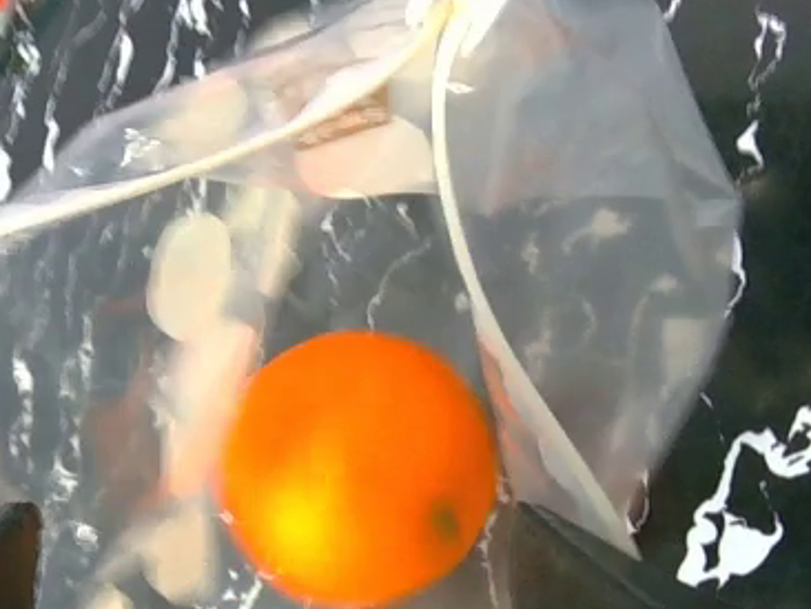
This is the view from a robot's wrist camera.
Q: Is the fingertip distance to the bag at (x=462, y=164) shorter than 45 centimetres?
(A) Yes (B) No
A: (A)
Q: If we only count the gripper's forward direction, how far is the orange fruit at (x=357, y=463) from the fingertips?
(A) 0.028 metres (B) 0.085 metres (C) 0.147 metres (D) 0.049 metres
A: (D)
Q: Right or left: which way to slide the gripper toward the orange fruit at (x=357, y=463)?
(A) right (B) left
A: (A)
